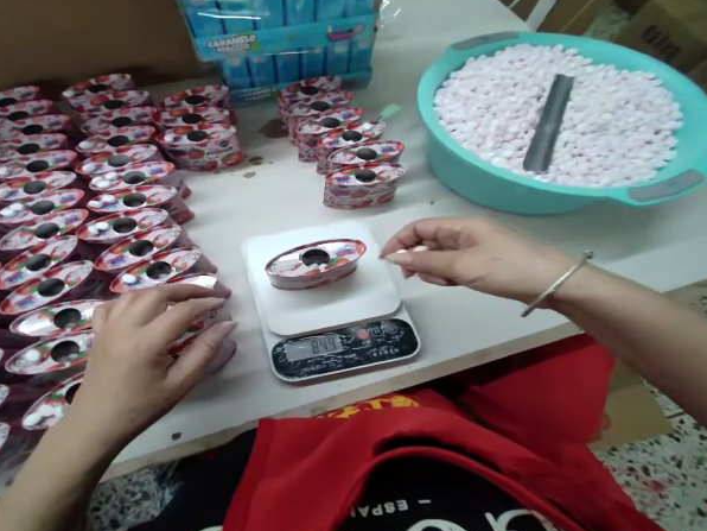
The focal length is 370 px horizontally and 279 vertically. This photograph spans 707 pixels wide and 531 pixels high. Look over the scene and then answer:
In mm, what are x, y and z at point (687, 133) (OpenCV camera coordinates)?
(351, -186, 430)

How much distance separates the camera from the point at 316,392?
361 millimetres

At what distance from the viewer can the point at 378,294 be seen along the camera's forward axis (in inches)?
14.87

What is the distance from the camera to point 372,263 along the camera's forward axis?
1.268 feet

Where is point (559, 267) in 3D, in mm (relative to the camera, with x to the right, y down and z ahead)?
(114, 1, 224)

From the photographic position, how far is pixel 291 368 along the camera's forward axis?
352mm

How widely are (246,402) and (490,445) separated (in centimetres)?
25.1

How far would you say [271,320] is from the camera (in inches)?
14.03

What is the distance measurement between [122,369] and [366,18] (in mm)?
523

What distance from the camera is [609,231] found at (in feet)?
1.54

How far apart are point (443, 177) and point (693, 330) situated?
32.5 centimetres

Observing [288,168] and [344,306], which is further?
[288,168]

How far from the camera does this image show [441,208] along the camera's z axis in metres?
0.46

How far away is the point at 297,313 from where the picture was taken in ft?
1.18

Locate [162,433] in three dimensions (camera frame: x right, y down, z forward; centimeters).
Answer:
(-18.1, 20.8, 33.8)

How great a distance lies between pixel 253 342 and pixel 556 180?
0.38 metres

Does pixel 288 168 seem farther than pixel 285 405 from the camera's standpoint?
Yes

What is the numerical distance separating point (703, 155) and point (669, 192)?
93 millimetres

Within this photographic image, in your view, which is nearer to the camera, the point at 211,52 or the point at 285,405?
the point at 285,405

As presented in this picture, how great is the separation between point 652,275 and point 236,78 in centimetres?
58.6

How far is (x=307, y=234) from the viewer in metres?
0.39
